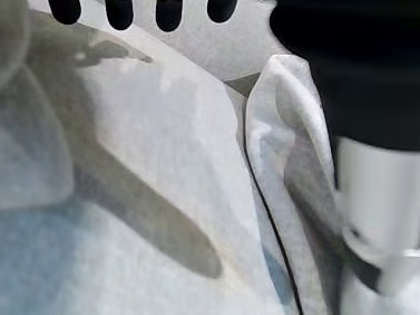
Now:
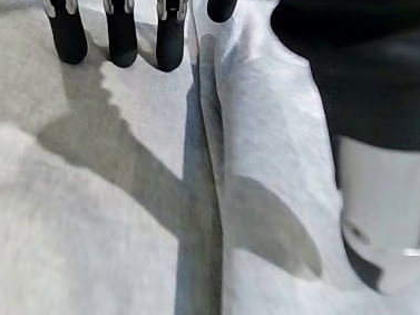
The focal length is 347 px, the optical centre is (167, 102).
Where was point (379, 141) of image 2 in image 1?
on the gripper
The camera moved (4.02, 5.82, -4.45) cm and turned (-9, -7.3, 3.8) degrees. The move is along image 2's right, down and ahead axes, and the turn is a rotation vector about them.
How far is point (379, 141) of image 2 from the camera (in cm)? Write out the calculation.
Same point in image 1: it moves with the camera, so can't triangulate
Estimated depth ≈ 6.5 cm
